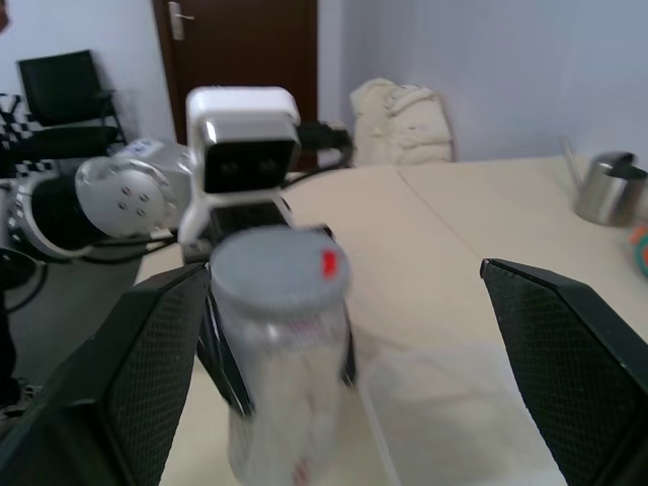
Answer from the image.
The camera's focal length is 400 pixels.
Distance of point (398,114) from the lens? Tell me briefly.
The camera sees point (398,114) at a depth of 1268 mm.
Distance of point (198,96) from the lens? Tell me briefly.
The camera sees point (198,96) at a depth of 169 mm.
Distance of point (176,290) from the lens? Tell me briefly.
The camera sees point (176,290) at a depth of 80 mm.
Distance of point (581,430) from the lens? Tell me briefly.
The camera sees point (581,430) at a depth of 66 mm.
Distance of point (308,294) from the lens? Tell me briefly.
The camera sees point (308,294) at a depth of 126 mm.
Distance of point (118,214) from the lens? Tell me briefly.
The camera sees point (118,214) at a depth of 269 mm.
